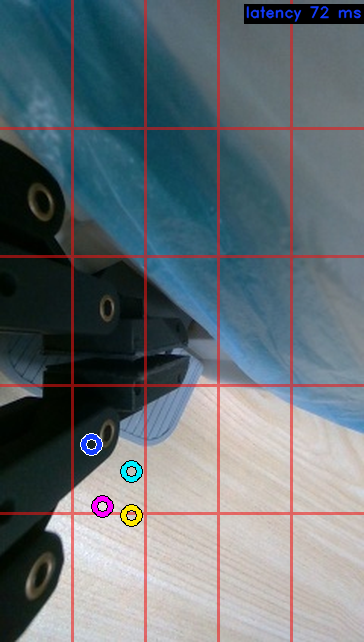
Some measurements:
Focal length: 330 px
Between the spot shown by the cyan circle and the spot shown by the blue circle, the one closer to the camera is the spot shown by the blue circle.
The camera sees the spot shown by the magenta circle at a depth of 11.4 cm.
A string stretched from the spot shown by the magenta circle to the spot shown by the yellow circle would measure 1.3 cm.
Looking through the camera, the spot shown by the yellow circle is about 12.0 cm away.
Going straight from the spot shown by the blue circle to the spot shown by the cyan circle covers 7.0 cm.
